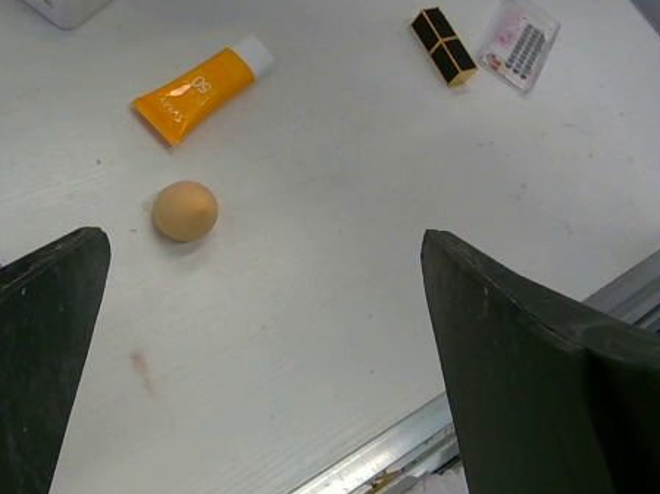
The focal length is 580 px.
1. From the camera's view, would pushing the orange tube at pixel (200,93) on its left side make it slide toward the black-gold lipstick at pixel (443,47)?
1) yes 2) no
1)
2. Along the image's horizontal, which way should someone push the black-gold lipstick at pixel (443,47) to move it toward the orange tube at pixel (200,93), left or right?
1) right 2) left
2)
